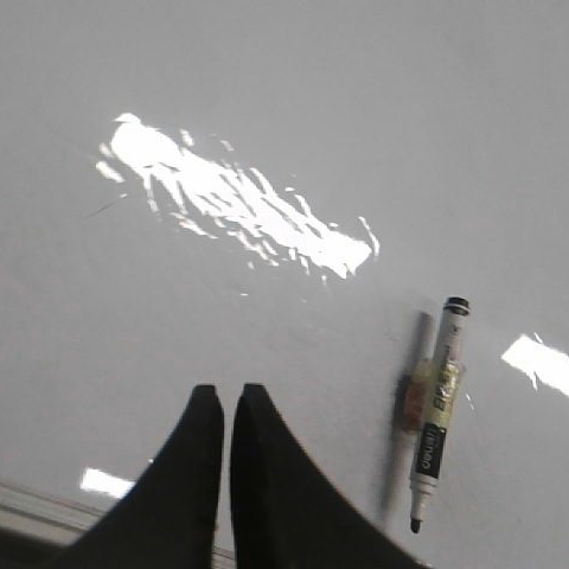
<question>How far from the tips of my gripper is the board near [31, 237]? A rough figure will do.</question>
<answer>18 cm</answer>
